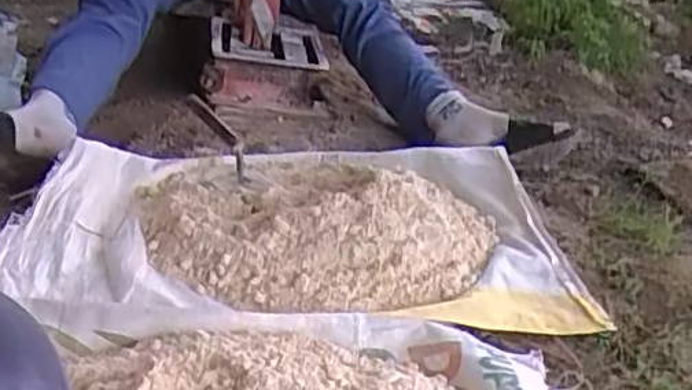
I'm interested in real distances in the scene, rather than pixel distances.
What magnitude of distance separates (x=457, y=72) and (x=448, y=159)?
680 millimetres

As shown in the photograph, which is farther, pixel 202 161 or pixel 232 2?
pixel 232 2

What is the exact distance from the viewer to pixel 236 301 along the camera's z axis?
1095mm

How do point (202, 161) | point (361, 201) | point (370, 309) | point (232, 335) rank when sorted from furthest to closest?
point (202, 161)
point (361, 201)
point (370, 309)
point (232, 335)

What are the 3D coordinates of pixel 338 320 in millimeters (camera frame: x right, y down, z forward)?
(-10, 161, 1036)

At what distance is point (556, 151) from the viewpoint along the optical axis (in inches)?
58.57

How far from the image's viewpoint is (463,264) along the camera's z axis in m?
1.198

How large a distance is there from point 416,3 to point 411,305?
164.6 centimetres

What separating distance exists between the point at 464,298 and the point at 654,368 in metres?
0.266

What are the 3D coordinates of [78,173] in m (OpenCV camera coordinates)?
(-0.393, -0.031, 1.187)

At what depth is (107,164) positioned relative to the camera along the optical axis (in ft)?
3.991

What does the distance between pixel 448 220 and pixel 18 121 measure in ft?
2.246

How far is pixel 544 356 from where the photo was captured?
1.084 m

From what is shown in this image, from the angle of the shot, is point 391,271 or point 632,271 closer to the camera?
point 391,271

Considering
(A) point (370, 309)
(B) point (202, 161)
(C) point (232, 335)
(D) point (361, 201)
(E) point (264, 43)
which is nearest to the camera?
(C) point (232, 335)

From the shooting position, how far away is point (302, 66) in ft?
5.111

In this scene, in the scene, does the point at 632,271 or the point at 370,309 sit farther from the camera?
the point at 632,271

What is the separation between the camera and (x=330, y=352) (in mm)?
982

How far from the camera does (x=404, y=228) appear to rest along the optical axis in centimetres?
118.5

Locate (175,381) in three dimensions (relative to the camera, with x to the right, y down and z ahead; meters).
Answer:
(-0.187, 0.203, 0.881)

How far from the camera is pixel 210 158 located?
1.387 m

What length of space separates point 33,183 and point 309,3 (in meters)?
0.733

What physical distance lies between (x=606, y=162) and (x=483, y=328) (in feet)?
2.057
